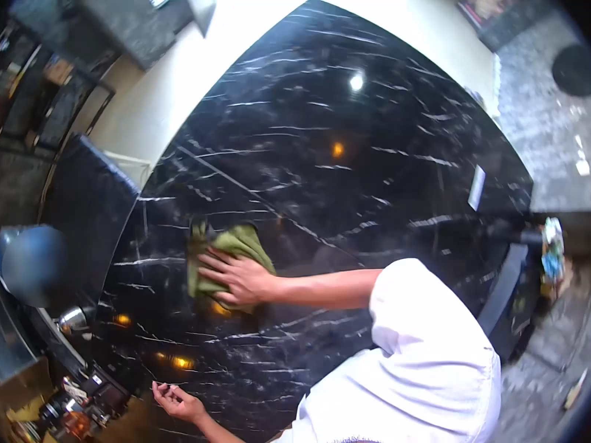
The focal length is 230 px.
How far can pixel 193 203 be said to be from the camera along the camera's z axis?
529mm

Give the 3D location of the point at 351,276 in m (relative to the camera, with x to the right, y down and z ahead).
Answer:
(0.120, 0.116, 0.464)

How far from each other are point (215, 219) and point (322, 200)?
0.850 ft

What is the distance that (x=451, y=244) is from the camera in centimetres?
55.5

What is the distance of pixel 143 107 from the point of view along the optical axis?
1323mm

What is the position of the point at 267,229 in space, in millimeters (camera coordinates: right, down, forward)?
(-67, 18, 534)

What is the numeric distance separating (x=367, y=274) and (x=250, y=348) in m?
0.360

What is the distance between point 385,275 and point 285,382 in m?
0.472

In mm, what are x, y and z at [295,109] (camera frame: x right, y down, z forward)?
(4, -290, 539)

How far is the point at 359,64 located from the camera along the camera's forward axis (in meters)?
0.547

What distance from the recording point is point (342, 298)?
17.82 inches

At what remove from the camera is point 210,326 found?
0.523 m

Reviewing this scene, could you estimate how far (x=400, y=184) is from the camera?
0.549m

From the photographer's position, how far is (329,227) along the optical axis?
54.0 cm

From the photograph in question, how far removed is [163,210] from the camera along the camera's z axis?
0.525m

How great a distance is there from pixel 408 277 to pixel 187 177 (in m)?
0.531

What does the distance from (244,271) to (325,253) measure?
0.640 ft

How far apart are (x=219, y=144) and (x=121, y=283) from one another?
1.661 ft
